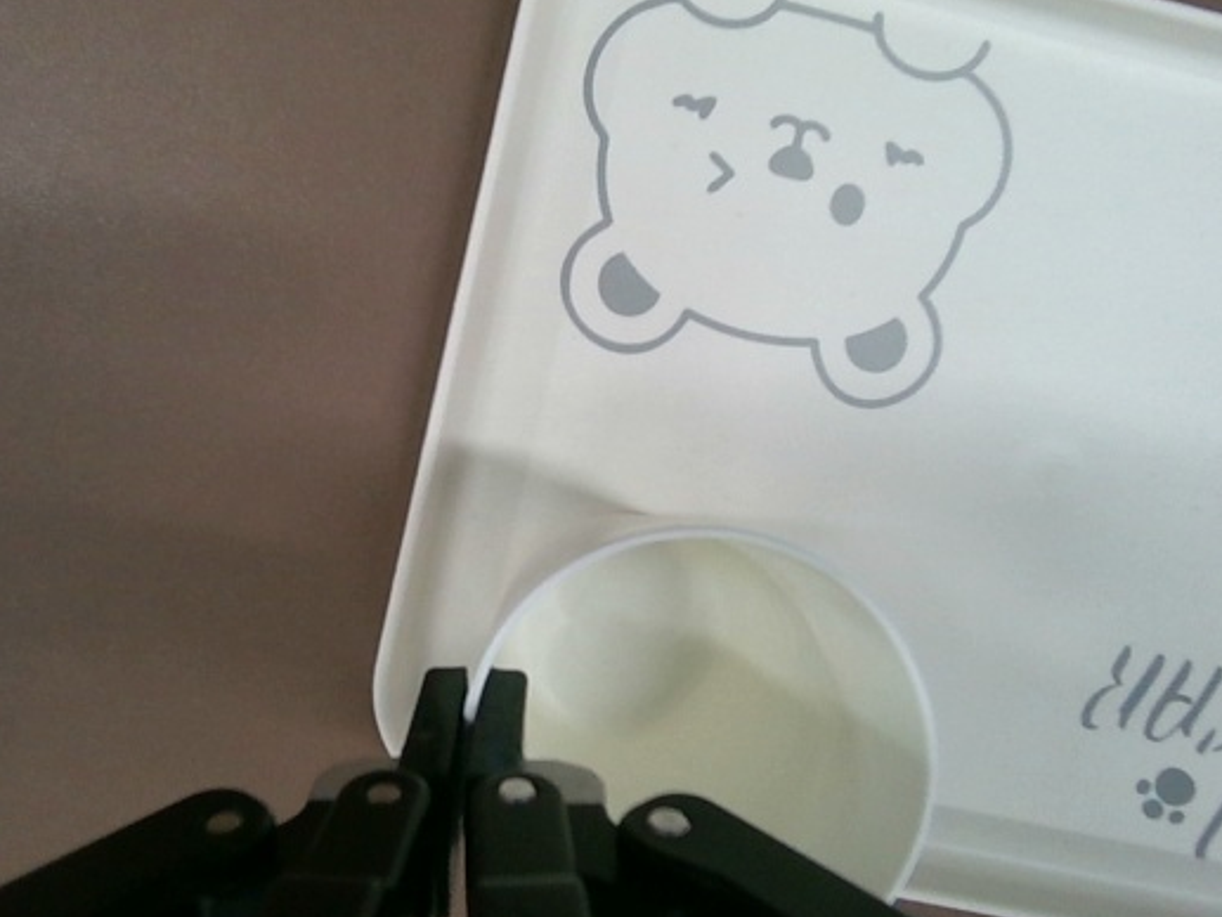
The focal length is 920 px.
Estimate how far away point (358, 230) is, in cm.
21.6
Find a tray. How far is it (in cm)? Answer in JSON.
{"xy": [871, 256], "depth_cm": 21.9}
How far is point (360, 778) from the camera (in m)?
0.124
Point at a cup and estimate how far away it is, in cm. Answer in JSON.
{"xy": [703, 660], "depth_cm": 21.8}
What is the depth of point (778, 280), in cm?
21.8
